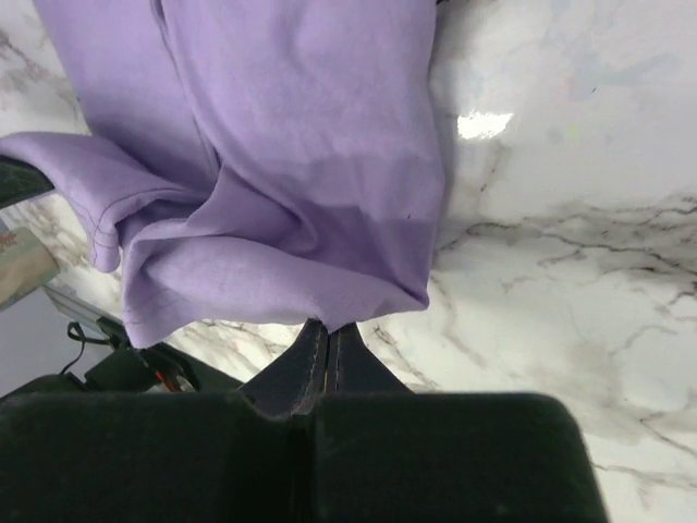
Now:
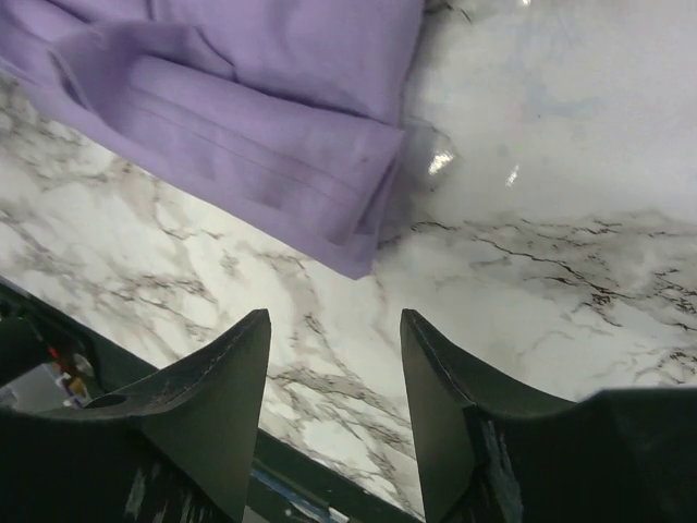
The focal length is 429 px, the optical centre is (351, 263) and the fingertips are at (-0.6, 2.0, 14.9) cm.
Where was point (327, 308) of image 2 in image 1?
[394, 319]
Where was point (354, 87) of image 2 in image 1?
[378, 96]
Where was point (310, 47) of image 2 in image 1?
[324, 62]
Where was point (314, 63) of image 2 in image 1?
[332, 78]
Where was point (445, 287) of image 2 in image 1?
[514, 288]
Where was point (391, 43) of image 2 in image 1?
[408, 44]
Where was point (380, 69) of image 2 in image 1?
[401, 73]
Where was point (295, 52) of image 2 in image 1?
[311, 70]
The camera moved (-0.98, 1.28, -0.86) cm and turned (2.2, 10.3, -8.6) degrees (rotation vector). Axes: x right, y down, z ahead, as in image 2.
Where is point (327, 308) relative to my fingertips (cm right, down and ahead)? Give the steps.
Same point in image 1: (394, 319)
Lens distortion: small
Without the rotation = (394, 319) rotated by (-2.2, -10.3, 8.6) degrees = (307, 336)
Disparity in y = 336 − 308 = 28 px
Pixels from centre = 336 − 263 = 73 px
Depth = (focal length × move down − pixels from centre × move ahead) ÷ disparity = (429 × 1.28 − 73 × (-0.86)) ÷ 28 = (549.12 − (-62.78)) ÷ 28 = 611.9 ÷ 28 = 21.9 cm
Right of the camera = (x − centre x) × depth ÷ focal length = (327 − 351) × 21.9 ÷ 429 = -1.2 cm
Down from the camera = (y − centre y) × depth ÷ focal length = (308 − 263) × 21.9 ÷ 429 = 2.3 cm
Offset = (right, down, depth) − fingertips = (-1.2, 2.3, 21.9) − (-0.6, 2.0, 14.9) = (-0.6, 0.3, 7.0) cm
Between the fingers? no
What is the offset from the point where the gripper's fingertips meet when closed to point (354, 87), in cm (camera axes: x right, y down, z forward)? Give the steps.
Same point in image 1: (378, 96)
Lens distortion: small
Without the rotation = (378, 96) rotated by (-2.2, -10.3, 8.6) degrees = (324, 115)
Disparity in x = 324 − 354 = -30 px
Pixels from centre = 324 − 351 = -27 px
Depth = (focal length × move right − pixels from centre × move ahead) ÷ disparity = (429 × (-0.98) − (-27) × (-0.86)) ÷ (-30) = (-420.42 − 23.22) ÷ (-30) = -443.64 ÷ (-30) = 14.8 cm
Right of the camera = (x − centre x) × depth ÷ focal length = (354 − 351) × 14.8 ÷ 429 = 0.1 cm
Down from the camera = (y − centre y) × depth ÷ focal length = (87 − 263) × 14.8 ÷ 429 = -6.1 cm
Offset = (right, down, depth) − fingertips = (0.1, -6.1, 14.8) − (-0.6, 2.0, 14.9) = (0.7, -8.1, -0.1) cm
Between the fingers? no
